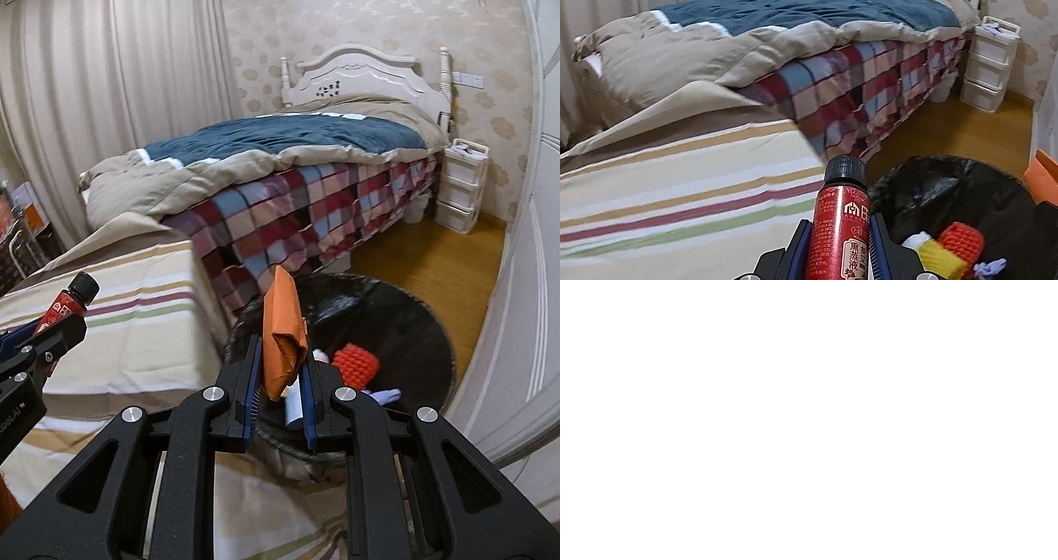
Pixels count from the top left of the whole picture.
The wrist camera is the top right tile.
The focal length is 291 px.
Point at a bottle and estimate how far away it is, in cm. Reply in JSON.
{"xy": [839, 249], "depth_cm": 9.8}
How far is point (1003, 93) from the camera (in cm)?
176.8
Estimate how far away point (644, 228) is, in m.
0.217
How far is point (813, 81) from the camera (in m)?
0.591
